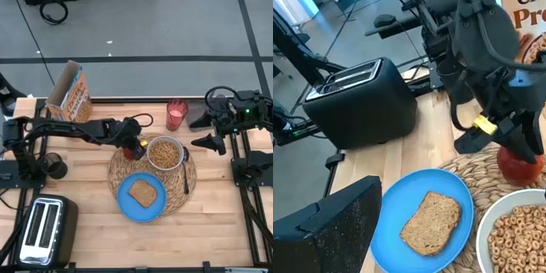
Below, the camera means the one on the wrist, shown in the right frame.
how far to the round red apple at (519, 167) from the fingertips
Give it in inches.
11.7 inches, roughly.
